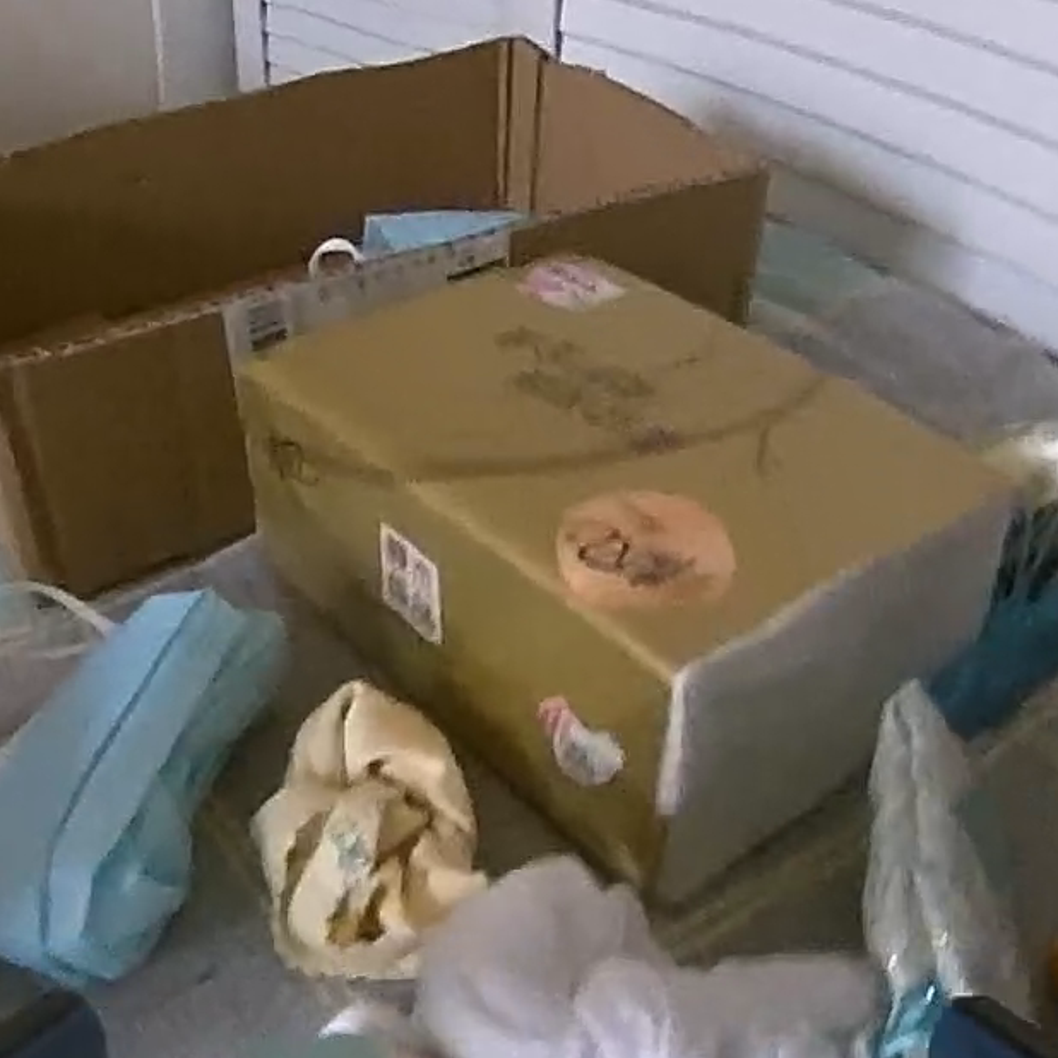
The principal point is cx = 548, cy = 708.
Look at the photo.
Question: Can you work out the 3D position of the white sock relative to the camera? Please use x right, y up, z backward and give the numbers in millimetres.
Answer: (16, -45, -164)

